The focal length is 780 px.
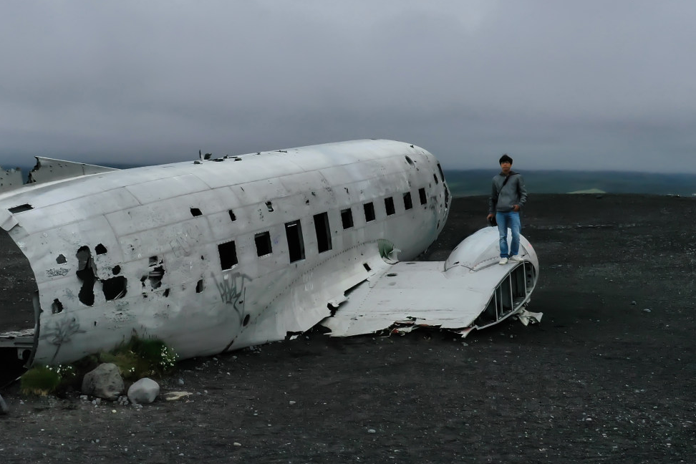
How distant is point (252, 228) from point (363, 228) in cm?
474

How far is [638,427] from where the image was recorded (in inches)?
484

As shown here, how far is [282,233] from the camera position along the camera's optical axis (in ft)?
56.5

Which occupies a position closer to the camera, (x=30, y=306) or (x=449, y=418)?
(x=449, y=418)

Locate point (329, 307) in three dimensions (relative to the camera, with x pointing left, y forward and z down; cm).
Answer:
(47, 1831, 172)

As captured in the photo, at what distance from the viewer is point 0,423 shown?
38.7 feet

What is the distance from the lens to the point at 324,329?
58.6 ft

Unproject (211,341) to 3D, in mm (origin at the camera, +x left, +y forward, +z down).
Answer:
(2715, 15453, 2160)

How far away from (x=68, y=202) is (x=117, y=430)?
14.1ft

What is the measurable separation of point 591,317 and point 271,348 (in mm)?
8413

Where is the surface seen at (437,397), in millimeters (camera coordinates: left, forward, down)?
(-1443, 13635, 2724)

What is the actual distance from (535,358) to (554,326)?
126 inches

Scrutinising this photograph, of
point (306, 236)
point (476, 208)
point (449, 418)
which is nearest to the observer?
point (449, 418)

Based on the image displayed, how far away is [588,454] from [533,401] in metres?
2.31

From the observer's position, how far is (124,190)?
47.8 ft

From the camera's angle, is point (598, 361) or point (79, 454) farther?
point (598, 361)

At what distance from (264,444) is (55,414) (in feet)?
11.7

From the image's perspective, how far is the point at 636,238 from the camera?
36618 millimetres

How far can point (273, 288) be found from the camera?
16834 mm

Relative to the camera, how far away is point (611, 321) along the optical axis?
2004 cm

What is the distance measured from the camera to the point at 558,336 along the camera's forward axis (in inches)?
718

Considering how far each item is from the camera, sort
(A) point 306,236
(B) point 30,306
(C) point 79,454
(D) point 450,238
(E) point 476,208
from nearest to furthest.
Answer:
1. (C) point 79,454
2. (A) point 306,236
3. (B) point 30,306
4. (D) point 450,238
5. (E) point 476,208

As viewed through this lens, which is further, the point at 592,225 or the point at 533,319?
the point at 592,225
